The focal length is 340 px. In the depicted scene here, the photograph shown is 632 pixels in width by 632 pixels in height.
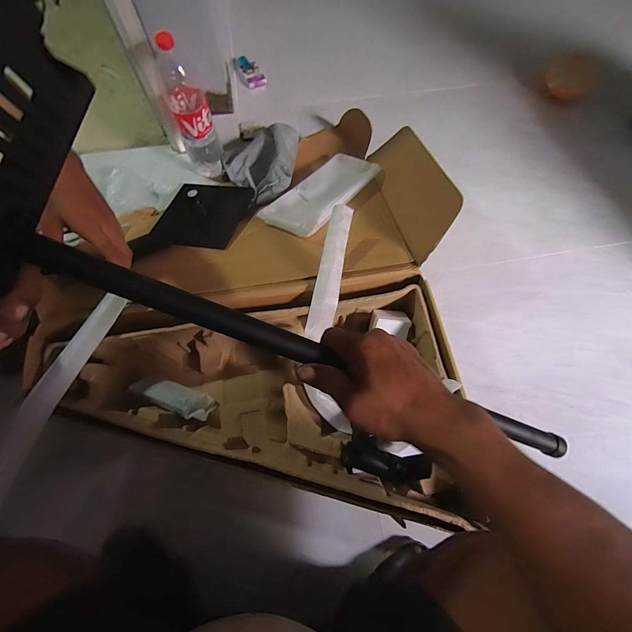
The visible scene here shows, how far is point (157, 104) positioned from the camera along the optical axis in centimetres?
80.7

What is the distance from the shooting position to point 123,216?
0.83 m

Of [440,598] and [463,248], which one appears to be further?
[463,248]

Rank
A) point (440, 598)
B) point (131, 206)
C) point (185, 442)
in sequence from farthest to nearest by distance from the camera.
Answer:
point (131, 206) → point (185, 442) → point (440, 598)

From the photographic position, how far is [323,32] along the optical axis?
1380 millimetres

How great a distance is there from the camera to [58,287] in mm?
633

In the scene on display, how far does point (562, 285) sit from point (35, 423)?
1.08 metres

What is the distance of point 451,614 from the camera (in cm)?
33.4

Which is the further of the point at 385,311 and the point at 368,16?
the point at 368,16

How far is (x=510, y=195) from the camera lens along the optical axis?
0.86 m

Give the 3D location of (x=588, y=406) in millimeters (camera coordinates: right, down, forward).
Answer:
(579, 193, 715)

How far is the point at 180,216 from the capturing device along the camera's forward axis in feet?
2.60

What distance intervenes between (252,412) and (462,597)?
456mm

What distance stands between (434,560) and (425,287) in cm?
43.7

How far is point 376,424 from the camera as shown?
0.27 m

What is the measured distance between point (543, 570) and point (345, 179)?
797mm

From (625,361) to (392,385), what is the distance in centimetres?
76.3

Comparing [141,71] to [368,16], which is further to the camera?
[368,16]

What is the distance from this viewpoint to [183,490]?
0.62 m

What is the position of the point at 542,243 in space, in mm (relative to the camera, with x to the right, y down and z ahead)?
(551, -175, 820)

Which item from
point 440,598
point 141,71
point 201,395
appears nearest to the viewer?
point 440,598

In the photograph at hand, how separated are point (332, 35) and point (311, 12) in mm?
114

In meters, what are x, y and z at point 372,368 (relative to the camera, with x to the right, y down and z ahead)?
(0.047, 0.044, 0.279)
